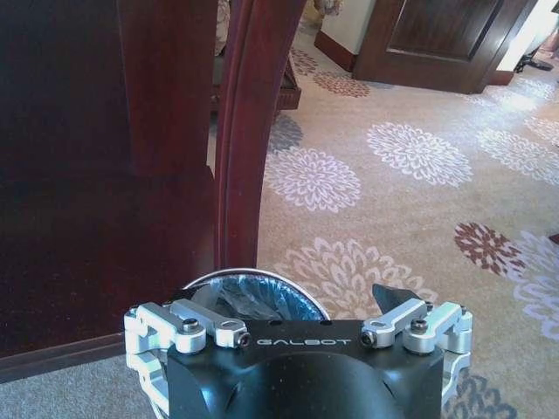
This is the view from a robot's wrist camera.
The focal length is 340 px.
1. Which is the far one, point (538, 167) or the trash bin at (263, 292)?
point (538, 167)
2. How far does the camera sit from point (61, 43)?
around 62.1 cm
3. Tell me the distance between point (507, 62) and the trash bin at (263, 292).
around 248.5 cm
